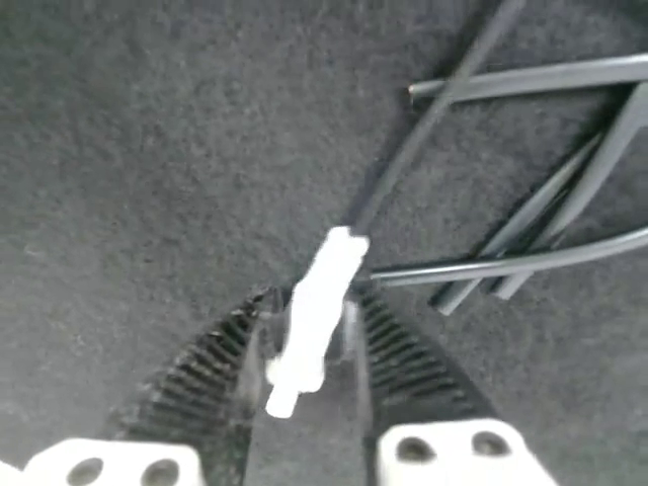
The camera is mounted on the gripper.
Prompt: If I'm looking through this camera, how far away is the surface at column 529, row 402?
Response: Close to 14.2 centimetres.

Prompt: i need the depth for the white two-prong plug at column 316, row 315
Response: 12.0 centimetres, roughly.

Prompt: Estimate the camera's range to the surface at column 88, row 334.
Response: Its depth is about 14.6 centimetres.

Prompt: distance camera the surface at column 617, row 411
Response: Estimated at 14.1 centimetres.

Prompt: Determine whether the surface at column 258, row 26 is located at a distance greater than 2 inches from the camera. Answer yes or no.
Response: Yes

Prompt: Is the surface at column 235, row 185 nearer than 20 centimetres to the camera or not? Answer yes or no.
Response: Yes

